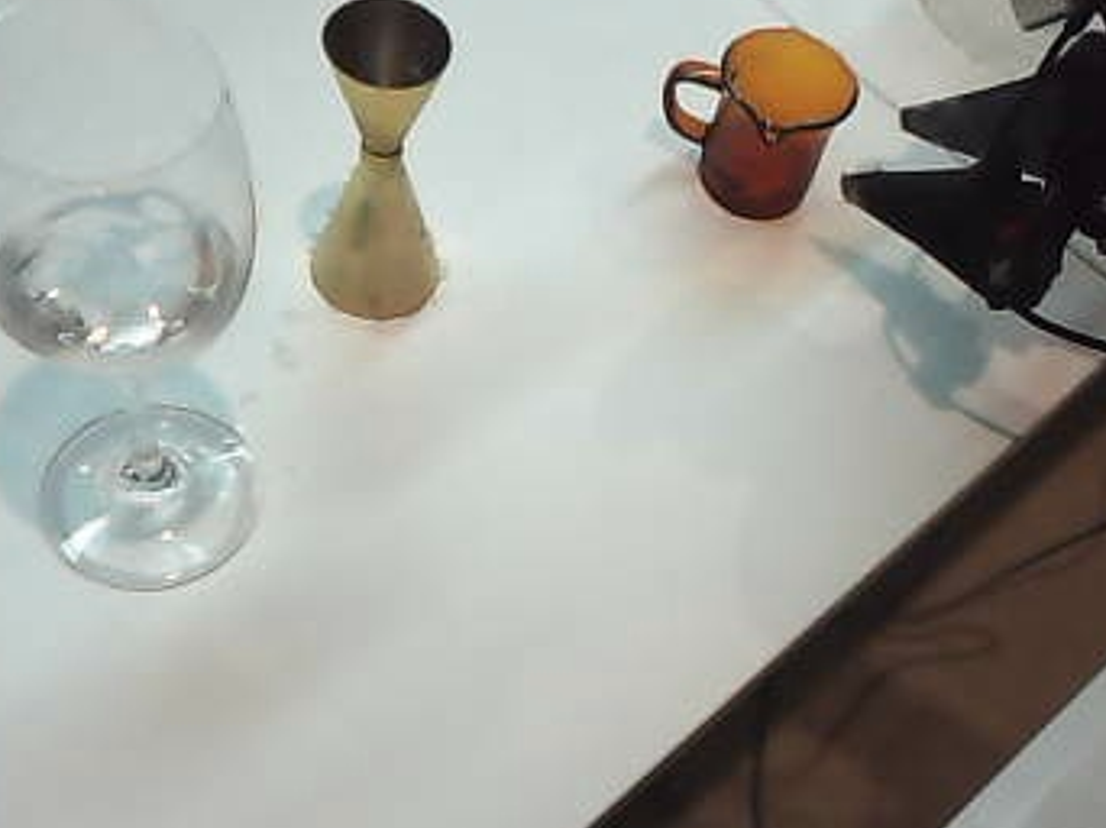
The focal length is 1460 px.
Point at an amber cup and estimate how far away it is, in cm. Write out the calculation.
Pixel: (787, 88)
Edges: (699, 157), (848, 72)
Apparent size = √((848 - 699)² + (157 - 72)²) = 172 px
Physical size ≈ 7.2 cm
Depth = focal length × physical size / apparent size = 1460 × 7.2 / 172 = 61.1 cm
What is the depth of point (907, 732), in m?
1.47
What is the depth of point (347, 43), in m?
0.50
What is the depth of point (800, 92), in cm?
62.9
